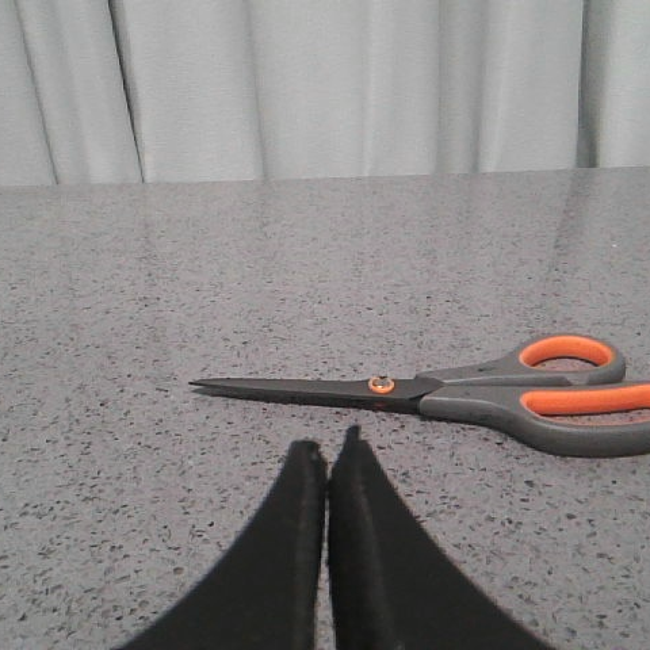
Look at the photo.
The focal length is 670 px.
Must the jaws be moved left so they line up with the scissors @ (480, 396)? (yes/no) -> No
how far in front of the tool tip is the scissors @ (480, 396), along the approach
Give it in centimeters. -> 13.5
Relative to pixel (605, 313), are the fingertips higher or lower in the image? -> Lower
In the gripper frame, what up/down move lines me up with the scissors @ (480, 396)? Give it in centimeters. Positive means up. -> -5.7
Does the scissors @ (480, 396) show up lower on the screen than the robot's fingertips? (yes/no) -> No
